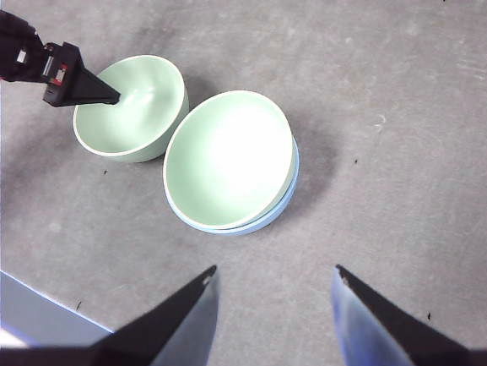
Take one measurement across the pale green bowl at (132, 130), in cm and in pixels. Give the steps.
True span ≈ 13.1 cm
Edge pixels: (104, 155), (162, 58)
Span in pixels = √((162 - 104)² + (155 - 58)²) = 113 px
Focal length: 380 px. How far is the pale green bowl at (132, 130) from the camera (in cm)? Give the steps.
Depth = focal length × true span / span in pixels = 380 × 13.1 / 113 = 44.1 cm
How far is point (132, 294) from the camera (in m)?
0.397
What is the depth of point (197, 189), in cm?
38.6
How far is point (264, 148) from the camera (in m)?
0.391
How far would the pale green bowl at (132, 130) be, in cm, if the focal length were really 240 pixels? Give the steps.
Depth = focal length × true span / span in pixels = 240 × 13.1 / 113 = 27.8 cm
